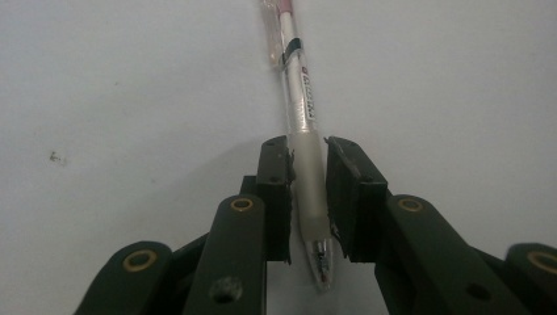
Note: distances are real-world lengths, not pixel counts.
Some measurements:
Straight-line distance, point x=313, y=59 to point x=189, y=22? Straight line: 5.9 centimeters.
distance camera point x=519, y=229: Point x=519, y=229 sits about 11.0 centimeters away.
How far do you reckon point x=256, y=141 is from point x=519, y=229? Close to 10.9 centimeters.
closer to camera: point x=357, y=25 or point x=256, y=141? Point x=256, y=141 is closer to the camera.
